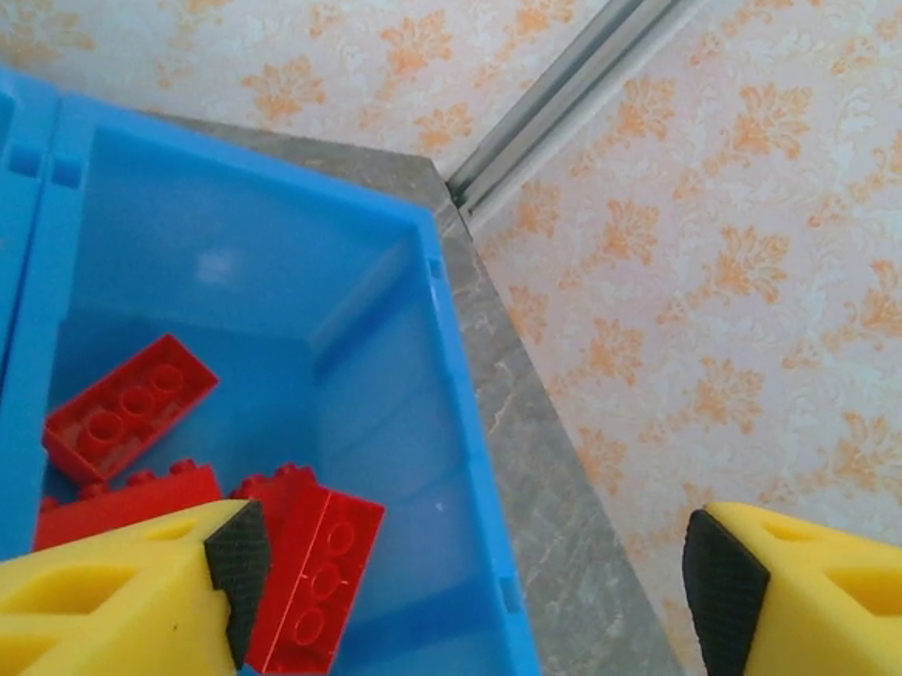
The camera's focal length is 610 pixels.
Is the part of the blue bin at (299, 279) lost if only the right half of the frame is kept?
a) no
b) yes
=> b) yes
To move the long red lego at (121, 416) farther from the middle of the picture, which way would it have to go, left or right?
a) right
b) left
=> b) left
